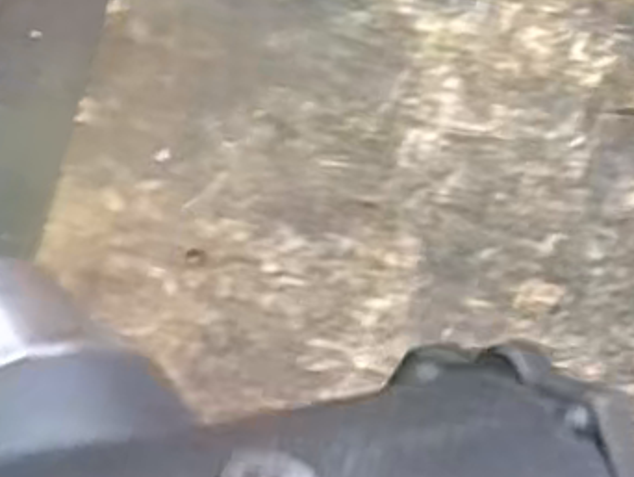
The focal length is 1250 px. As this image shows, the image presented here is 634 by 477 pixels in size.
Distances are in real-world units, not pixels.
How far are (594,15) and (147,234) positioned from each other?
265 millimetres

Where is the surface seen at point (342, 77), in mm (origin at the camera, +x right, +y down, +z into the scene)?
(13, -86, 660)

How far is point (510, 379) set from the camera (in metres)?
0.565

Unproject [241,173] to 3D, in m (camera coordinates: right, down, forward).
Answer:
(-0.040, -0.035, 0.673)

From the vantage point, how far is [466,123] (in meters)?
0.650

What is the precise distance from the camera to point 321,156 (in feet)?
2.179

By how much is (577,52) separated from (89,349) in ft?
1.002

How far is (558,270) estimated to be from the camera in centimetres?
64.7

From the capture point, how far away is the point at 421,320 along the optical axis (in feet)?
2.167

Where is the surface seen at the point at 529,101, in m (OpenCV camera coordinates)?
(0.111, -0.072, 0.645)

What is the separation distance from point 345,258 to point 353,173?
45mm

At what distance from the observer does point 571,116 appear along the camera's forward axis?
64.2 centimetres

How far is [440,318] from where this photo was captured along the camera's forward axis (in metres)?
0.659

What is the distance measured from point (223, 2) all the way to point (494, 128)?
16.0cm

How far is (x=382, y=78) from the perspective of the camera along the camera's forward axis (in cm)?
65.5

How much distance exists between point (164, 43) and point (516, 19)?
190 mm

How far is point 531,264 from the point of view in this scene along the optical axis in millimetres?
649
